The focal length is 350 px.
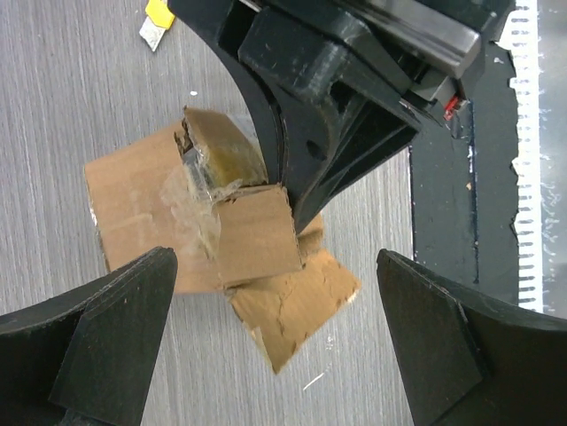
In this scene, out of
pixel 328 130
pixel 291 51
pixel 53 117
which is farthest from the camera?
pixel 53 117

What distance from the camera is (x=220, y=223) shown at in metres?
0.151

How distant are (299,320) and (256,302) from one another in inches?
1.22

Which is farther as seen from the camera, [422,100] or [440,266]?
[440,266]

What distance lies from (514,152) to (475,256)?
0.345ft

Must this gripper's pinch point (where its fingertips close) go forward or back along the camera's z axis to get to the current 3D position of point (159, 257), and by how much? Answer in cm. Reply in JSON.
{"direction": "back", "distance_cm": 1.8}

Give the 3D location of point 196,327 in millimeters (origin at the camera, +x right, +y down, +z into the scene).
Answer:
(-78, 100, 308)

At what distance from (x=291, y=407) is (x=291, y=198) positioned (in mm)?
256

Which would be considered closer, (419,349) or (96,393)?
(96,393)

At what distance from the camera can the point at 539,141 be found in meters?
0.326

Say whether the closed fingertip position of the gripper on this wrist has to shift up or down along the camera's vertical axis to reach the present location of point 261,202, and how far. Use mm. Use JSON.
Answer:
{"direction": "up", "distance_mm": 23}

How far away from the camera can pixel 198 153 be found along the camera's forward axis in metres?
0.151

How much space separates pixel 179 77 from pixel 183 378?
0.865 ft

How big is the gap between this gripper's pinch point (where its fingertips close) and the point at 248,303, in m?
0.031

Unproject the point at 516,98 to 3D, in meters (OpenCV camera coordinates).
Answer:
(0.217, -0.108, 0.322)

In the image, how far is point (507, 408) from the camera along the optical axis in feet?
0.225

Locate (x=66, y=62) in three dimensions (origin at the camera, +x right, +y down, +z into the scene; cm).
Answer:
(-18.3, -12.7, 28.8)

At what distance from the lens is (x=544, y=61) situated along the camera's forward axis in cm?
32.3

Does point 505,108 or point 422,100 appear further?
point 505,108

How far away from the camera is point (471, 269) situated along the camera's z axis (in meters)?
0.327

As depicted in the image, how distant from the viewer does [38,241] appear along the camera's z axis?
0.960ft

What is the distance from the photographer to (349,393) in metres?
0.324

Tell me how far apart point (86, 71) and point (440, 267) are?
0.358 meters

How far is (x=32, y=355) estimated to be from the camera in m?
0.063

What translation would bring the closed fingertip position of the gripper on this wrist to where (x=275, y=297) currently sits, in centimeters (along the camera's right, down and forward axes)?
(-0.1, 2.5, 3.2)

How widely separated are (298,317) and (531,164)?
286mm

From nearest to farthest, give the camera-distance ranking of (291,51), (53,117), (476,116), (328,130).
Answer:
(291,51) < (328,130) < (53,117) < (476,116)
